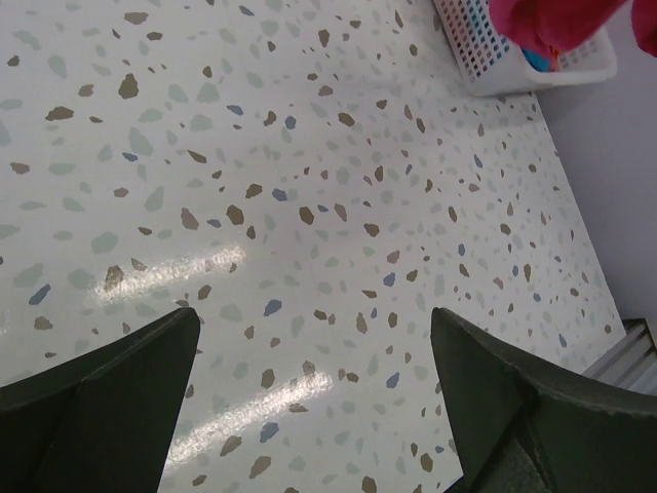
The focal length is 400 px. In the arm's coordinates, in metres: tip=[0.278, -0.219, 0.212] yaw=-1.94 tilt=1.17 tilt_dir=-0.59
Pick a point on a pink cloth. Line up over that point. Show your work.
Pink cloth: pixel (537, 25)
Going straight down, the gripper lands at: (203, 340)
Error right in the picture ~ 0.215 m
Error up in the picture ~ 0.257 m
Picture right, in the arm's axes = (cos(yaw), sin(yaw)) = (cos(-1.94), sin(-1.94)) = (-0.361, -0.933)
Picture up, in the arm's axes = (-sin(yaw), cos(yaw)) = (0.933, -0.361)
Move = error right * picture right + error up * picture up = 0.215 * (-0.361, -0.933) + 0.257 * (0.933, -0.361) = (0.162, -0.293) m
New position = tip + move = (0.278, -0.219) + (0.162, -0.293) = (0.440, -0.512) m
Distance to move = sqrt(0.162**2 + (-0.293)**2) = 0.335 m
Already lined up (within 0.02 m)? 0.335 >= 0.02, so no
